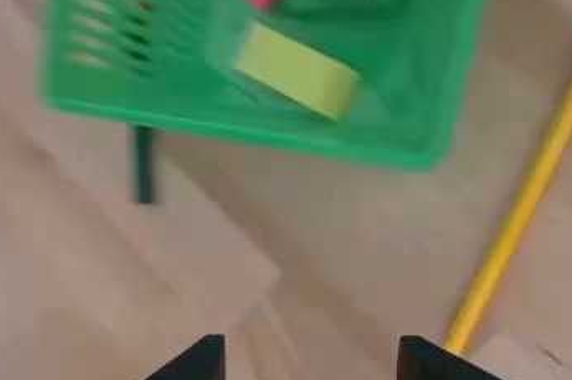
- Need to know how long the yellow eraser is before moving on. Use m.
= 0.050
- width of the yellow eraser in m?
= 0.020
